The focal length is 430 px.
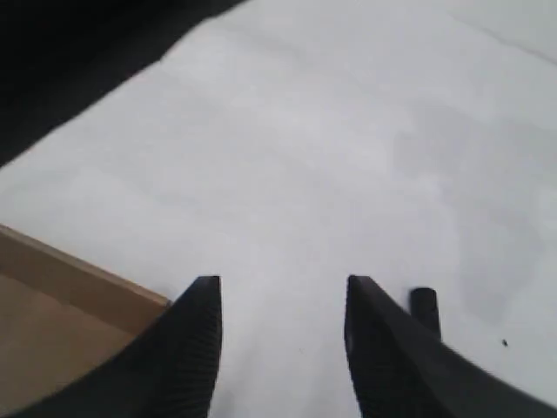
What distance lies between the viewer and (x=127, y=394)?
0.213 ft

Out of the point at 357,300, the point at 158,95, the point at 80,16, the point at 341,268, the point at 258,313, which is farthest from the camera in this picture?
the point at 80,16

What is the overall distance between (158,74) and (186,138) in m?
0.073

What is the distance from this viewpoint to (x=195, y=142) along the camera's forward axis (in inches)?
12.37

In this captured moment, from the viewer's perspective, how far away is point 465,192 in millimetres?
346

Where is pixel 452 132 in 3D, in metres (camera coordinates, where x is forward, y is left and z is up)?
(0.390, -0.156, 0.052)

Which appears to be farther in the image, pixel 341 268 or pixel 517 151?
pixel 517 151

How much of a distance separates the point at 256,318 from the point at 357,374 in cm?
14.5

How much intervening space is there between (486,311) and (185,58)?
0.987 feet

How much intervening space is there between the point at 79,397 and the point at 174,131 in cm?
26.7

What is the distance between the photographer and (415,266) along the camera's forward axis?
0.951 feet

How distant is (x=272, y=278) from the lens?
10.28 inches

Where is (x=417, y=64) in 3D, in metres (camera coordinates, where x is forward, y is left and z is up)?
(0.448, -0.143, 0.131)

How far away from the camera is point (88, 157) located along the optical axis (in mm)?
285

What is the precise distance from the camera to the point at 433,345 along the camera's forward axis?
82 millimetres

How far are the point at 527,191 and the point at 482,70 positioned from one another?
0.169 meters

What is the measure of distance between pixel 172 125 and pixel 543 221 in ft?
0.978

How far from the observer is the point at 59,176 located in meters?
0.271

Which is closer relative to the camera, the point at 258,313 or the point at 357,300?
the point at 357,300

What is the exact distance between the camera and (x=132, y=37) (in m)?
0.371

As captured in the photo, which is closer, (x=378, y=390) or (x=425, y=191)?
(x=378, y=390)

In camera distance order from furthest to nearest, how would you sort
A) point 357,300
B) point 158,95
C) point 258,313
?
point 158,95 > point 258,313 > point 357,300

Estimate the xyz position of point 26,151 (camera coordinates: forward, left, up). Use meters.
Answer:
(0.277, 0.161, 0.025)
